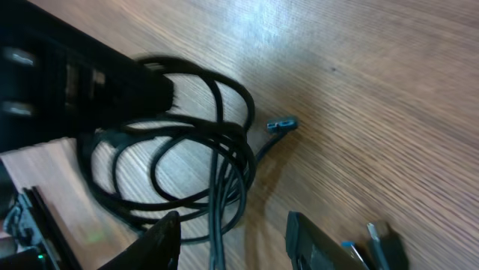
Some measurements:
[INFO] claw tip to the small connector seen at 285,124 distance: 12 cm
